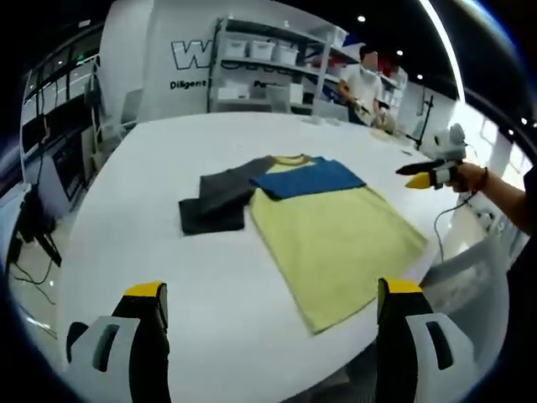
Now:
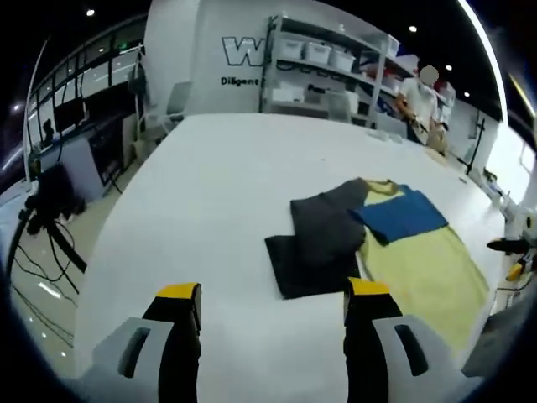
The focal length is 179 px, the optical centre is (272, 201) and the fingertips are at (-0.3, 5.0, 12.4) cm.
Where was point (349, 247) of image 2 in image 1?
[238, 202]
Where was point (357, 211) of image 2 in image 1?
[254, 179]
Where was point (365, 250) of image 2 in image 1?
[253, 204]
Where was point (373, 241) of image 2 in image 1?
[264, 198]
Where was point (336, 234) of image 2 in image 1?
[230, 194]
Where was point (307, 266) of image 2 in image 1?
[203, 215]
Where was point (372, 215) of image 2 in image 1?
[268, 180]
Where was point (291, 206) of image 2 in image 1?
[201, 180]
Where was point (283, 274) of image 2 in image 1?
[185, 220]
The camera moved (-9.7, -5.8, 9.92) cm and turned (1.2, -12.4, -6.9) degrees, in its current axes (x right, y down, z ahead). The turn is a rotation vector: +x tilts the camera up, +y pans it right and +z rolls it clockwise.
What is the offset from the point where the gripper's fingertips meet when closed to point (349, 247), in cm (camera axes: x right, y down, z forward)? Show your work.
Match in image 1: (238, 202)
Lens distortion: too large to triangulate
Estimated depth ~ 22.4 cm
Right of the camera ~ 10.6 cm
Down from the camera ~ 6.3 cm
From the fingertips = (right, down, depth) - fingertips = (10.6, 6.3, 22.4) - (-0.3, 5.0, 12.4) = (10.9, 1.3, 10.0) cm
Between the fingers? no
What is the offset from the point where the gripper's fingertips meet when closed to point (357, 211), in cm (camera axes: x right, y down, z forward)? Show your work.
Match in image 1: (254, 179)
Lens distortion: too large to triangulate
Estimated depth ~ 28.9 cm
Right of the camera ~ 14.8 cm
Down from the camera ~ 1.9 cm
From the fingertips = (right, down, depth) - fingertips = (14.8, 1.9, 28.9) - (-0.3, 5.0, 12.4) = (15.1, -3.1, 16.5) cm
Between the fingers? no
